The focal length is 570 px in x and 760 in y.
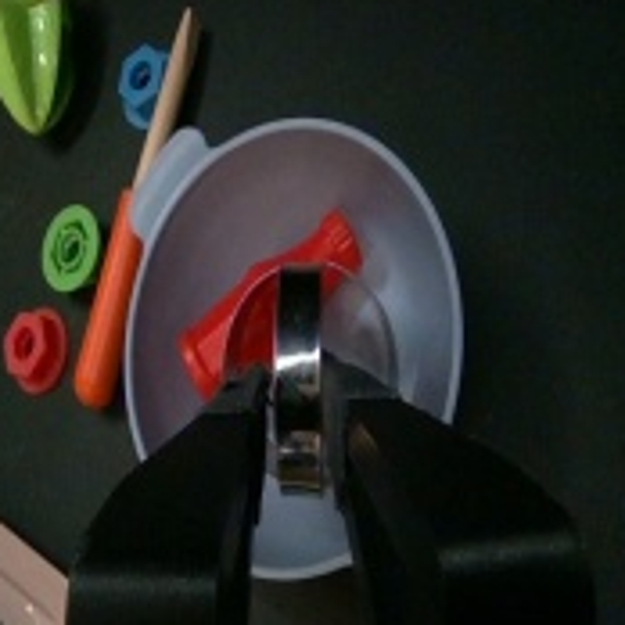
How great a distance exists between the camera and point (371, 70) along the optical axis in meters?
0.262

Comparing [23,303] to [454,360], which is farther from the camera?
[23,303]

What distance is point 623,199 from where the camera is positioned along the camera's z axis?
8.65 inches

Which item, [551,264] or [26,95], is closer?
[551,264]

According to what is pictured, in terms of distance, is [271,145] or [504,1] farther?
[504,1]

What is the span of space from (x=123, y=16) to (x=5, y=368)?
163 millimetres

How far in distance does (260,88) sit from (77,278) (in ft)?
0.379

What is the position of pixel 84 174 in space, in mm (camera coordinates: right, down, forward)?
(-125, -57, 301)

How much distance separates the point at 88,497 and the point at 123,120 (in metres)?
0.150

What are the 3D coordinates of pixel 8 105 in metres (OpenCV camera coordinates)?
(-0.163, -0.083, 0.289)

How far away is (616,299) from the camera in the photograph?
0.213 metres

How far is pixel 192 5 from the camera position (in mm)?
303

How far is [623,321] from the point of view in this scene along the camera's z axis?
211 millimetres

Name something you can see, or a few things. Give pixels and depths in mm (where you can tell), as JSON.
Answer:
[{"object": "small bowl", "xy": [396, 238], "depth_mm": 204}, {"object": "red cookie cutter", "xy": [228, 328]}]

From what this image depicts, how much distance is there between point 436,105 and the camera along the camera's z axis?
24.9 centimetres

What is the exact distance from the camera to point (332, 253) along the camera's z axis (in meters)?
0.215

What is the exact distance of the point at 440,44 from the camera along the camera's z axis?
255mm
